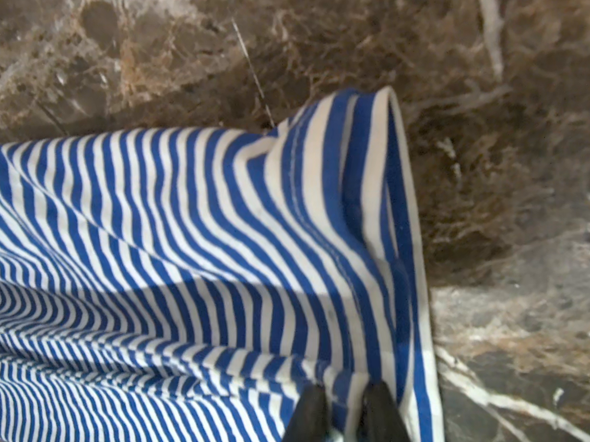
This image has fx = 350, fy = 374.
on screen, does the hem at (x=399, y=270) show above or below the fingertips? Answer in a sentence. In the 2D image, the hem at (x=399, y=270) is above the fingertips.
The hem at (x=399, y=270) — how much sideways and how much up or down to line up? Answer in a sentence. For the TCP to aim directly at the hem at (x=399, y=270), the required in-plane correction is 1.6 centimetres to the right and 2.3 centimetres up.
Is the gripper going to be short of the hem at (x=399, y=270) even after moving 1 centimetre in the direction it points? Yes
